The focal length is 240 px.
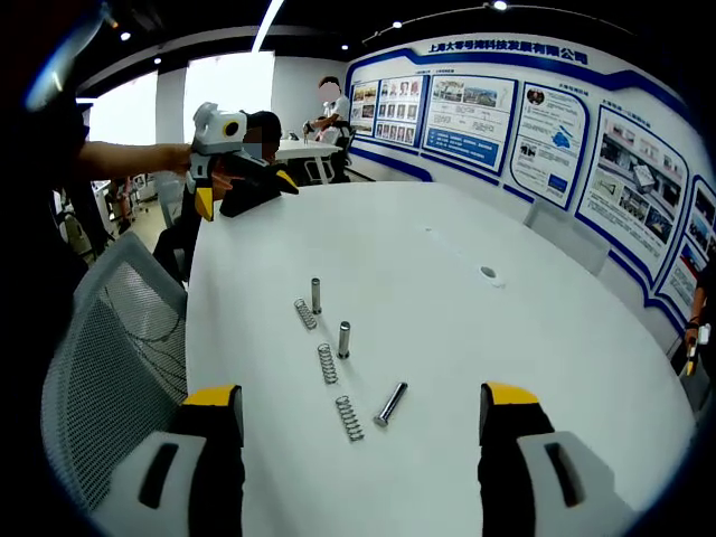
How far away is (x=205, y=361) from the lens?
244 millimetres

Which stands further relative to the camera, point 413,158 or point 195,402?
point 413,158

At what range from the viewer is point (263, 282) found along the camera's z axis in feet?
1.268

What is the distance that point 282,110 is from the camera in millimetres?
3385

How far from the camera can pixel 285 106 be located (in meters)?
3.369

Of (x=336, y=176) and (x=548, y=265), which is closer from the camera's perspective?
(x=548, y=265)

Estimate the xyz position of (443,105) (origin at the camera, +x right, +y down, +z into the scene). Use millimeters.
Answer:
(945, -1987, 2091)

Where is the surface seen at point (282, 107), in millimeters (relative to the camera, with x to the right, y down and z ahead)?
(-1461, -3111, 3353)

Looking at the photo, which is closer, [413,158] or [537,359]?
[537,359]

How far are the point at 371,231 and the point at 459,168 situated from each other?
2275mm

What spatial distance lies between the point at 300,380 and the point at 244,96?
4698 millimetres

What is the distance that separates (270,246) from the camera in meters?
0.484

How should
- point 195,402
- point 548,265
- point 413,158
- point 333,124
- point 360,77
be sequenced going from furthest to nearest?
point 360,77 → point 413,158 → point 333,124 → point 548,265 → point 195,402

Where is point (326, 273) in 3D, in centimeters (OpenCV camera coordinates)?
(-6.5, -0.6, 42.5)

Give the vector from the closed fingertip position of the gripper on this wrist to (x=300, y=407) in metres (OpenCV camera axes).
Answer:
(-0.071, 0.081, 0.099)

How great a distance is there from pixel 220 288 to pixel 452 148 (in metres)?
2.714

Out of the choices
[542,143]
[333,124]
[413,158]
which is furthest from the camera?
[413,158]

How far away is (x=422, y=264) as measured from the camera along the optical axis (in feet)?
1.580

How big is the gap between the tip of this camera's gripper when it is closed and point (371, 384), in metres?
0.149

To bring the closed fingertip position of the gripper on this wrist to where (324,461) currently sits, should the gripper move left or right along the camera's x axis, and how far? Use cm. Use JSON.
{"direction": "left", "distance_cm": 4.0}

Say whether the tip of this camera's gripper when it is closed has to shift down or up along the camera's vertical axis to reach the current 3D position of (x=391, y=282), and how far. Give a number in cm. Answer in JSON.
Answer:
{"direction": "up", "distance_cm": 5.2}

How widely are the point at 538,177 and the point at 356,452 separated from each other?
228.9 cm

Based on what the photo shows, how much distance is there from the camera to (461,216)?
0.773m

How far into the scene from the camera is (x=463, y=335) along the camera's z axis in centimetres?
33.4

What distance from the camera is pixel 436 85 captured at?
6.663 feet

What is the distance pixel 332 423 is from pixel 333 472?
0.186 ft

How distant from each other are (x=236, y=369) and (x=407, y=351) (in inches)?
8.83
